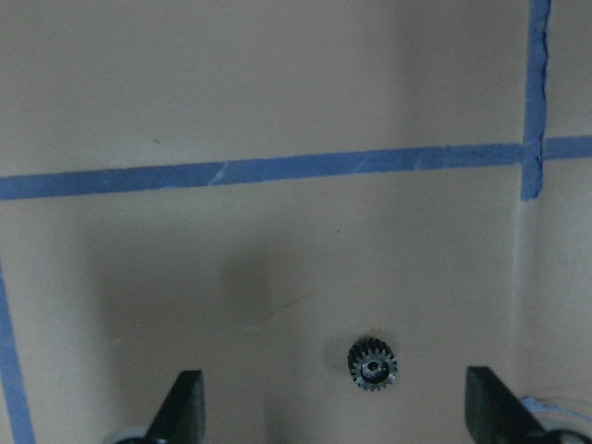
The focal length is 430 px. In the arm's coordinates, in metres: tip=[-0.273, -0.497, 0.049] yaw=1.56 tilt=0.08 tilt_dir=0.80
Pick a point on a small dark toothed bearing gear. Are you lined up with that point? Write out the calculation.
Small dark toothed bearing gear: at (371, 358)
Spot straight below the gripper: (320, 331)
Error right in the picture ≈ 0.024 m
Error up in the picture ≈ -0.012 m
Picture right, in the arm's axes = (cos(yaw), sin(yaw)) = (cos(1.56), sin(1.56)) = (0.011, 1.000)
Picture up, in the arm's axes = (-sin(yaw), cos(yaw)) = (-1.000, 0.011)
Move = error right × picture right + error up × picture up = 0.024 × (0.011, 1.000) + (-0.012) × (-1.000, 0.011) = (0.012, 0.024) m
Target = tip + move = (-0.273, -0.497) + (0.012, 0.024) = (-0.261, -0.473) m
Length of the move = √(0.012² + 0.024²) = 0.027 m
Lined up (within 0.02 m)? 0.027 ≥ 0.02, so no
